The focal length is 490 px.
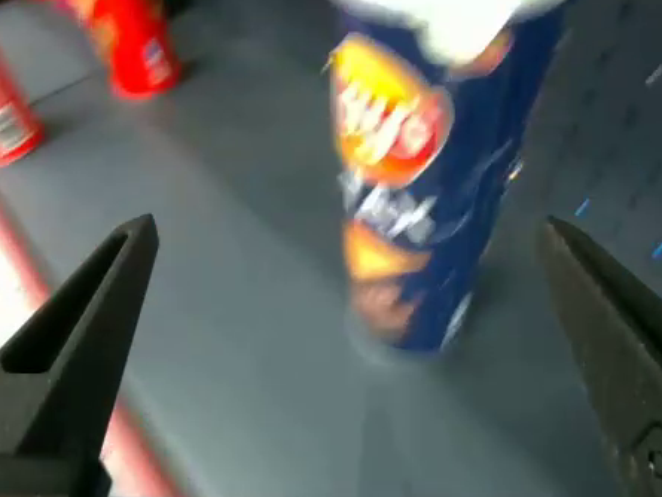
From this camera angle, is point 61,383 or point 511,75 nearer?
point 61,383

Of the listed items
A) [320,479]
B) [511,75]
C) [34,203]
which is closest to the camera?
[511,75]

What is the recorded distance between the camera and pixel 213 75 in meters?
0.470

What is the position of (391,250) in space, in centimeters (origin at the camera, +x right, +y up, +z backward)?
(2.5, -0.1, -20.0)

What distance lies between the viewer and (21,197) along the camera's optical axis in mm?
372

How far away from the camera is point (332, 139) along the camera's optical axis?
15.99 inches

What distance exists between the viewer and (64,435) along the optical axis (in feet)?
0.243

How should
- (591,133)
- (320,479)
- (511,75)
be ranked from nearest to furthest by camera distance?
(511,75) → (320,479) → (591,133)

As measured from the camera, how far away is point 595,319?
99 millimetres

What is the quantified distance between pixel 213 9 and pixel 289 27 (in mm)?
124

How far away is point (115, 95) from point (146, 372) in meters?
0.297

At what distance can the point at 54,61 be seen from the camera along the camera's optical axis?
0.507m

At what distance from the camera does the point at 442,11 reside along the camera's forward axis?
0.119 meters

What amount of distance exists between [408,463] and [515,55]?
0.196 metres

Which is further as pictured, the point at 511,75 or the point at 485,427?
the point at 485,427

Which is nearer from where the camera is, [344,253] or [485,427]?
[485,427]

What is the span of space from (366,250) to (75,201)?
267 millimetres

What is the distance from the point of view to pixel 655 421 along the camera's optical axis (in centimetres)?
8.1

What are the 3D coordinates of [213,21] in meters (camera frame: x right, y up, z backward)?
(-0.128, 0.248, -0.527)

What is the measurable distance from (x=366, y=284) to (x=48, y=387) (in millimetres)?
175

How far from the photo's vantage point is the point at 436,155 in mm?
154

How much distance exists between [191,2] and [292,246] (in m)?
0.365

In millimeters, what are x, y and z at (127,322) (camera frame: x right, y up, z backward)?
(-43, -16, -101)
